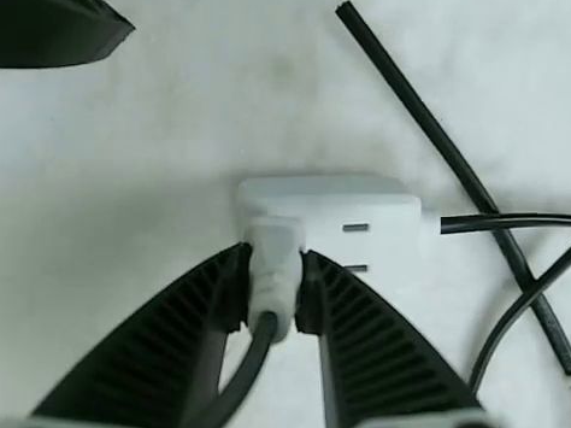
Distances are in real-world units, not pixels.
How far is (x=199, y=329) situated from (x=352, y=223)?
0.058 meters

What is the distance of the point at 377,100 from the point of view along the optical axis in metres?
0.160

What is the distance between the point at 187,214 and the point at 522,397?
121 mm

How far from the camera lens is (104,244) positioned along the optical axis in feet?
0.552

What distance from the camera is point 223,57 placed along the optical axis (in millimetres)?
158

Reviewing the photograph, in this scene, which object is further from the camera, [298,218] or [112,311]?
[112,311]

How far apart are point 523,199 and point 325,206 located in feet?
0.209

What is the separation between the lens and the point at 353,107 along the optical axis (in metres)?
0.160

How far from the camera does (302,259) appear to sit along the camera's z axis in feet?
0.441

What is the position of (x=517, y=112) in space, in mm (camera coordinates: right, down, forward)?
(69, -30, 160)

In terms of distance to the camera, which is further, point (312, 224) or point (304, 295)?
point (312, 224)

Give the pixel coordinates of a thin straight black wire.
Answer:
(408, 104)

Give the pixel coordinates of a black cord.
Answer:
(233, 385)

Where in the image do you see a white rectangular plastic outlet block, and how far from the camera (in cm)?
(329, 201), 14.7 cm

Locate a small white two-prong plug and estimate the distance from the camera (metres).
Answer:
(271,292), 0.121 metres

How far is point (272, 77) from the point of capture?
0.159 metres

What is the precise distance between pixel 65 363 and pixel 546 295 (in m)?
0.152

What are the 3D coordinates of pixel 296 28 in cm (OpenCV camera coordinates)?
(0.3, -5.4, 15.7)

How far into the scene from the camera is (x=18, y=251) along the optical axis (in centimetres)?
16.9

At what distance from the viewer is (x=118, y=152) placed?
6.43 inches
